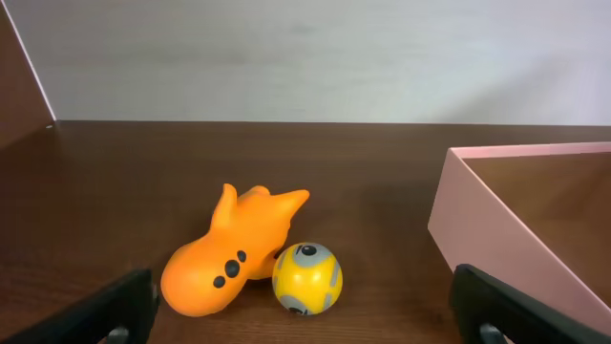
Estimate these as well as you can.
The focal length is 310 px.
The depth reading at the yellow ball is 9.2 inches.
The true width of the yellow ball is 2.2 inches.
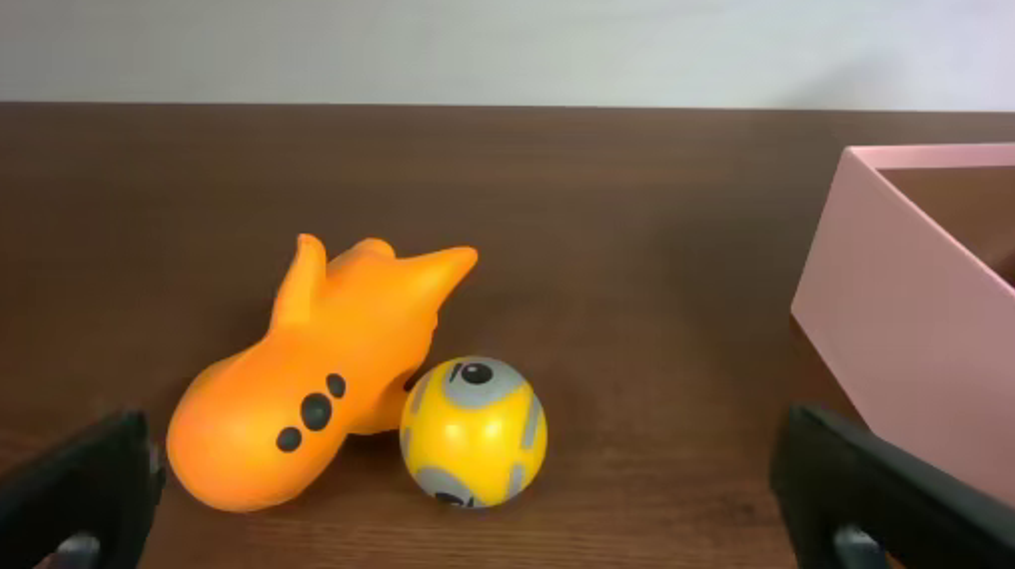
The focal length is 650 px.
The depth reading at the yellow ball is 9.2 inches.
